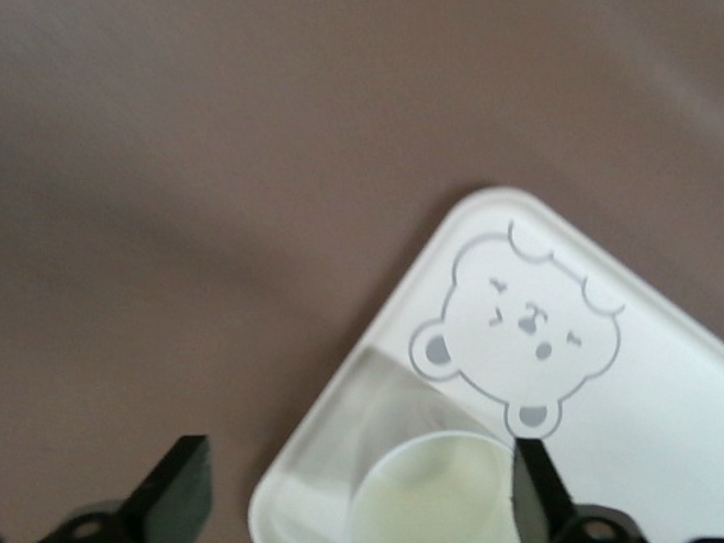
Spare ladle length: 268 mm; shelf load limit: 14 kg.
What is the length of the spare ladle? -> The spare ladle is 268 mm long.
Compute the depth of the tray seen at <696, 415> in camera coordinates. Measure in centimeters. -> 30.8 centimetres
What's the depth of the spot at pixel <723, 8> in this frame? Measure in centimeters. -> 28.7 centimetres
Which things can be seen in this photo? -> A white tray with a cartoon bear on it, a cup holding something pale, a brown surface and two dark gripper fingers.
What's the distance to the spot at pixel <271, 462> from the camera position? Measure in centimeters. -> 29.7 centimetres
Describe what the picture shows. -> A robot gripper's view looks down at a brown surface, where a white tray printed with a grey cartoon bear sits beneath a cup with pale contents.
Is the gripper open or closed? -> It is open.
